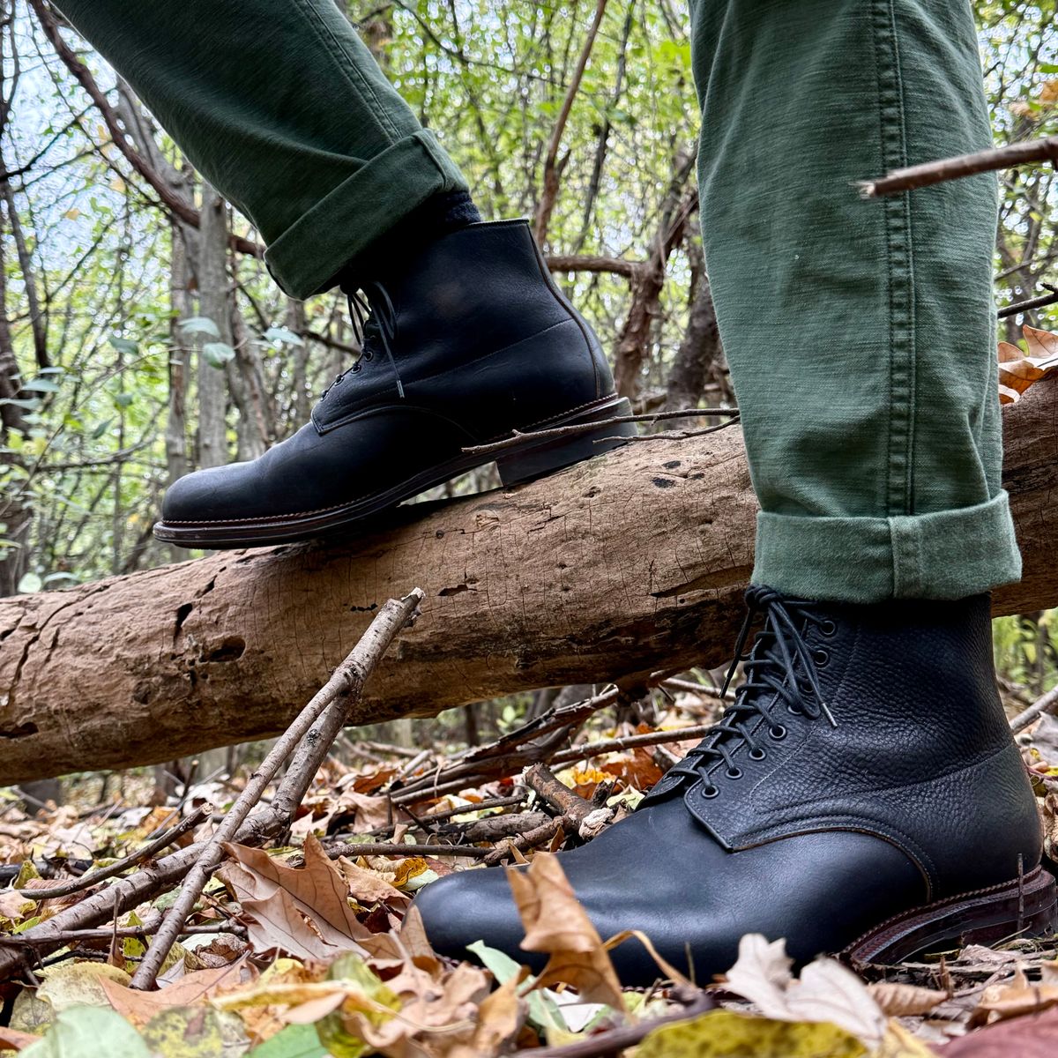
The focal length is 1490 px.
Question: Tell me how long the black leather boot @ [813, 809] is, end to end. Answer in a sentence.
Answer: Based on the photo, the length of the black leather boot @ [813, 809] is estimated at 27.7 centimetres.

